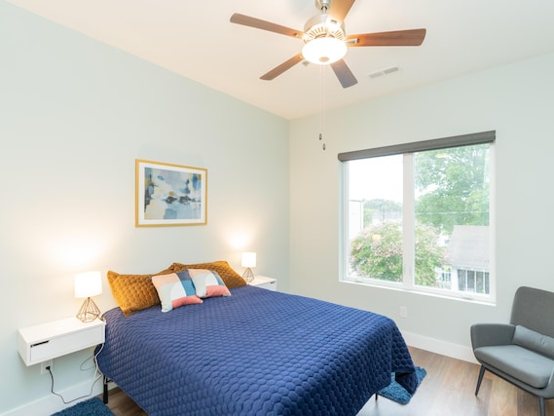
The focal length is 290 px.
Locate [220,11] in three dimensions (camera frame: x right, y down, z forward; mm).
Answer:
(-403, -1418, 2129)

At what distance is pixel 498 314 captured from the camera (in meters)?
2.72

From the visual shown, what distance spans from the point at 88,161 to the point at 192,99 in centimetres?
125

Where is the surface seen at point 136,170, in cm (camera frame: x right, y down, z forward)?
(-130, -34, 277)

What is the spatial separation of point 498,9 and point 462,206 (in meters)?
1.76

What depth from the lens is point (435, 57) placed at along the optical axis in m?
2.62

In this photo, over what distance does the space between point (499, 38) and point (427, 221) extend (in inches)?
70.8

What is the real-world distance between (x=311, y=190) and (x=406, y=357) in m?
2.51

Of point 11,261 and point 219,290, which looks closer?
point 11,261

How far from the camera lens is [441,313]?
305 cm

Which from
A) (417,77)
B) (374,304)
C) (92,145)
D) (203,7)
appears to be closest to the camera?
(203,7)

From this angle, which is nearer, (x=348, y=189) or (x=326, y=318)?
(x=326, y=318)

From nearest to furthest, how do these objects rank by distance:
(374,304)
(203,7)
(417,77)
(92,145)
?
1. (203,7)
2. (92,145)
3. (417,77)
4. (374,304)

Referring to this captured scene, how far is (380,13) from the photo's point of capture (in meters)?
2.04

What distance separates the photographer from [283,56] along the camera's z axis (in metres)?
2.66

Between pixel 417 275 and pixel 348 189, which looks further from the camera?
pixel 348 189

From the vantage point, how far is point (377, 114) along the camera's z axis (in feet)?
11.7

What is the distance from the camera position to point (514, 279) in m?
2.64

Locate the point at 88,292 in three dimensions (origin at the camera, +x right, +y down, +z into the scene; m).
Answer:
(-1.39, 0.63, 2.22)

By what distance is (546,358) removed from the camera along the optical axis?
2.13 m

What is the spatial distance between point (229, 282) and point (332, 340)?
1559 mm

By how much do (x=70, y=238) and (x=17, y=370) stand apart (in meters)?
0.95

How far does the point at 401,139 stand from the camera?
3.36 m
